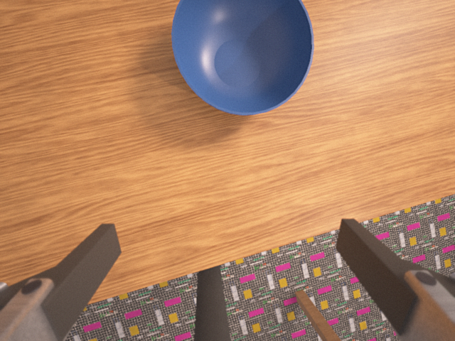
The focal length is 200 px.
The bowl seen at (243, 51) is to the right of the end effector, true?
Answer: yes
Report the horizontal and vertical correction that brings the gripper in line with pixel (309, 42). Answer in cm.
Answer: 11 cm right and 13 cm up
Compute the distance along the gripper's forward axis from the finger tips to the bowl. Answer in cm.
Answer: 28 cm
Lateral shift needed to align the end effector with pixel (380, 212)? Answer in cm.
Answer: 28 cm right
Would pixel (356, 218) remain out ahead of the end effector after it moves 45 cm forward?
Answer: no
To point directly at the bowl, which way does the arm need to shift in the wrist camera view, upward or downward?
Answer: up
